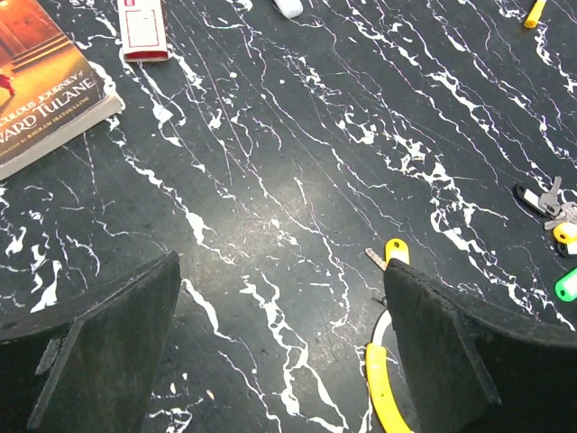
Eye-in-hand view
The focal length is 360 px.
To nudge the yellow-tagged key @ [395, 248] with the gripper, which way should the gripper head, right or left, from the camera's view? Right
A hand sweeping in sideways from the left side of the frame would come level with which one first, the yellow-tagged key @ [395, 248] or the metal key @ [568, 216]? The yellow-tagged key
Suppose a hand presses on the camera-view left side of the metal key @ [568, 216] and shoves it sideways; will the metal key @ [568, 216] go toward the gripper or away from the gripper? Away from the gripper
